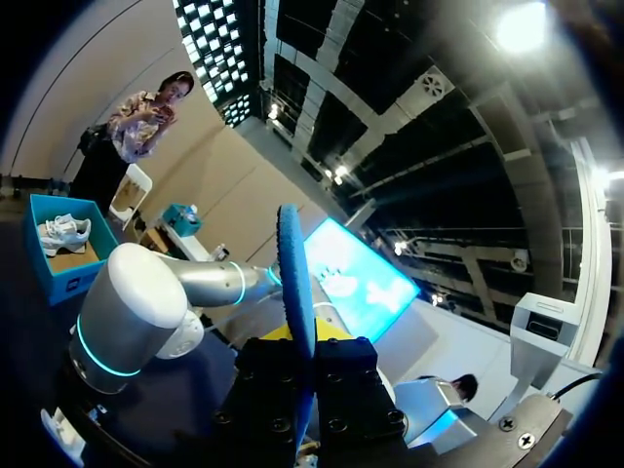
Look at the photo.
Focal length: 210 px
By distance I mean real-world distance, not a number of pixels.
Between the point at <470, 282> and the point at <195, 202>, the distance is 8.67 m.
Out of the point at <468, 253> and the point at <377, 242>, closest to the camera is the point at <468, 253>.
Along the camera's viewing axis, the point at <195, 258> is 1.57 m out.
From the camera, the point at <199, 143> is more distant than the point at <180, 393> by 1.82 m.
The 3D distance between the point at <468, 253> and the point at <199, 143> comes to 7.52 m.
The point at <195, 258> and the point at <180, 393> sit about 1.31 m from each other.
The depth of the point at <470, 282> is 6.01 m.
